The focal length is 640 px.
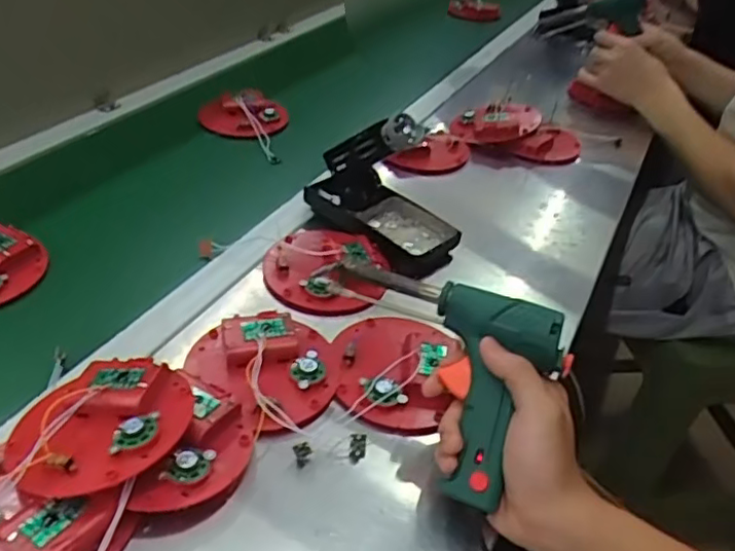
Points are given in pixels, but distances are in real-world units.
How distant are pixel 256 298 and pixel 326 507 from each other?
8.91 inches

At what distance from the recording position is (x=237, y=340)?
51.9cm

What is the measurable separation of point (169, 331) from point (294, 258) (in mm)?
143

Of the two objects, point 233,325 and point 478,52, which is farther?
point 478,52

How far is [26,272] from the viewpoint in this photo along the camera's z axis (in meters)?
0.595

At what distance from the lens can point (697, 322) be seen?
39.87 inches

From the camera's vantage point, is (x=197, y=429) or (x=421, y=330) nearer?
(x=197, y=429)

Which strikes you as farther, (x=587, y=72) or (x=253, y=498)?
(x=587, y=72)

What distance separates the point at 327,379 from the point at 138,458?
6.50 inches

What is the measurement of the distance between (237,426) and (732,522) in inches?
47.58

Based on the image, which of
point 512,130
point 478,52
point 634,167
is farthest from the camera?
point 478,52

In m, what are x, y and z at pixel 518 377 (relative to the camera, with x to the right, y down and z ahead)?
(0.096, 0.065, 0.416)

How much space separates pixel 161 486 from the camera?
40.3cm

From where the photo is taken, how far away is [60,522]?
377 millimetres

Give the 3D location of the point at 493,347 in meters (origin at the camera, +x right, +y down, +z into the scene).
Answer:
(0.083, 0.048, 0.427)

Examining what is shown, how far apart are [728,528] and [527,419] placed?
1.144 metres

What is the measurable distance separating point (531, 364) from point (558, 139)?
1.800ft

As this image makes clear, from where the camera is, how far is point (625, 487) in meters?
1.202

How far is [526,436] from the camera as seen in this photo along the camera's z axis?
1.328 feet

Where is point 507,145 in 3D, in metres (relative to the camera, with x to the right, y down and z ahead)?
(0.189, -0.177, 0.885)

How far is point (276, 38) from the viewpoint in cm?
131.9

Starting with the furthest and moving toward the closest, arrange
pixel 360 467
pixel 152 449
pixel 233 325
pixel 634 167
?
1. pixel 634 167
2. pixel 233 325
3. pixel 360 467
4. pixel 152 449

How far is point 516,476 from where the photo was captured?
0.412 meters
